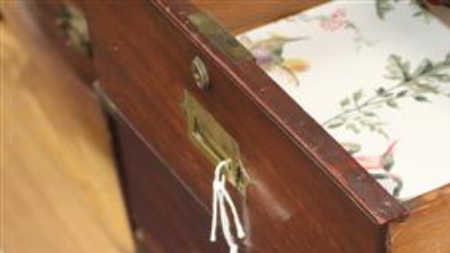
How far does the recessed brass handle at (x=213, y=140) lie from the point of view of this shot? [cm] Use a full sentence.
The camera sees the recessed brass handle at (x=213, y=140) at a depth of 164.9cm.

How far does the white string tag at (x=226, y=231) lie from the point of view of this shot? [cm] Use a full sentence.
The camera sees the white string tag at (x=226, y=231) at a depth of 163.1cm.

